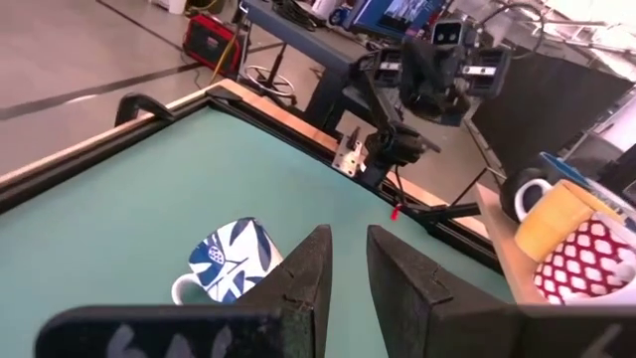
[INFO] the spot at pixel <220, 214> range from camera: 44 cm
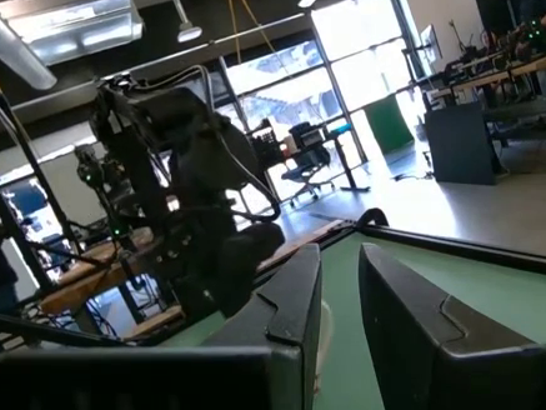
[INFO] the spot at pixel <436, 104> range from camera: 323 cm
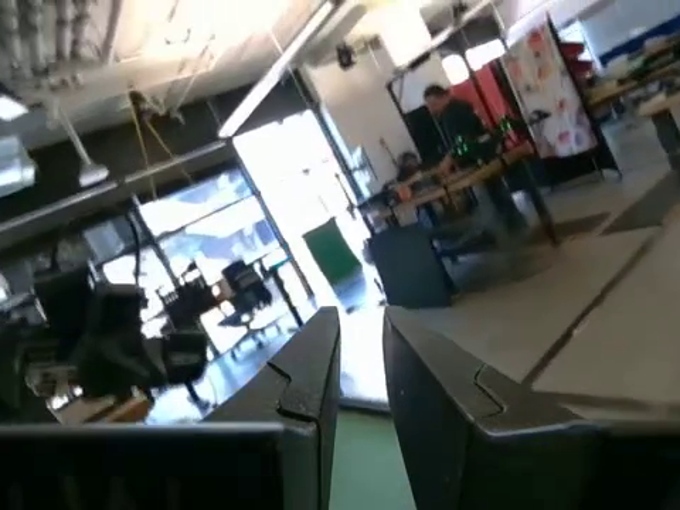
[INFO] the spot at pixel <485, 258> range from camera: 364 cm
